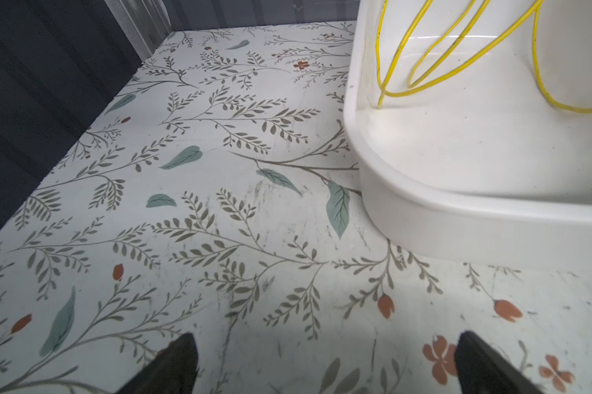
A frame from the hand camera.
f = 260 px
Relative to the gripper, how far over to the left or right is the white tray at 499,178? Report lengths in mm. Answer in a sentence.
The horizontal offset in the image from the tool tip to the white tray at 499,178 is 110 mm right.
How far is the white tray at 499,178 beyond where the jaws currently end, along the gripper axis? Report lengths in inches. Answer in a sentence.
Measured along the approach axis, the fingertips are short of the white tray at 499,178 by 4 in.
